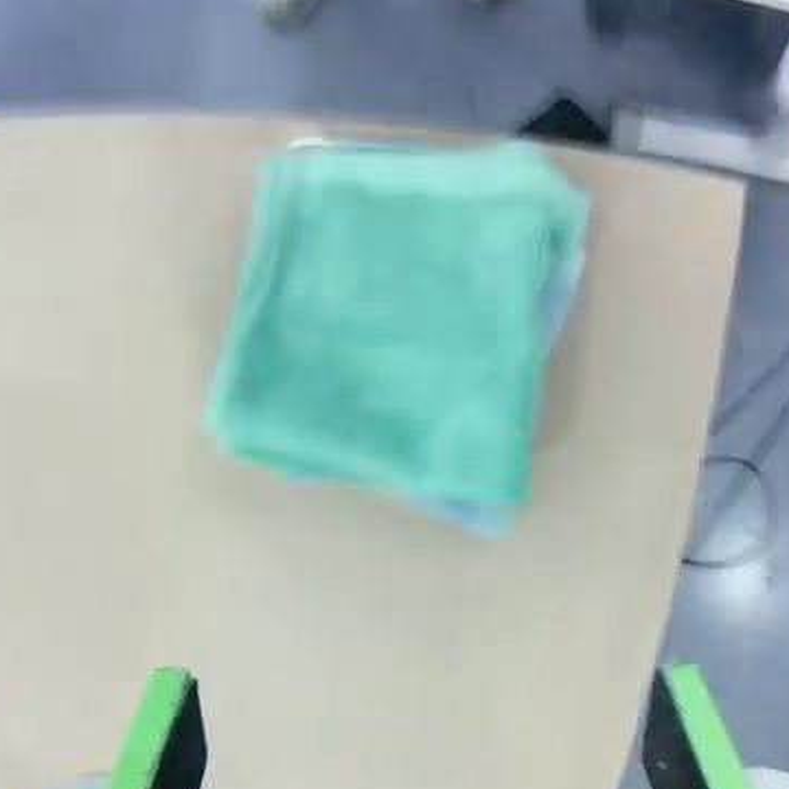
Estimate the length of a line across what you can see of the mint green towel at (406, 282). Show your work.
Actual span ~ 17.8 cm
Opposite edges: (361, 486), (436, 148)
Apparent span = sqrt((436 - 361)**2 + (486 - 148)**2) = 346 px
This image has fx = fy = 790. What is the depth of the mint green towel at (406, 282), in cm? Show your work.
Distance = focal length * actual span / apparent span = 790 * 17.8 / 346 = 40.6 cm
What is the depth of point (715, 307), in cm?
41.2
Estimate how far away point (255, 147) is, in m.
0.436
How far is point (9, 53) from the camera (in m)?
1.343
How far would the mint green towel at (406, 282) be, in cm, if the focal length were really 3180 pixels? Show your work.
Distance = focal length * actual span / apparent span = 3180 * 17.8 / 346 = 163.6 cm
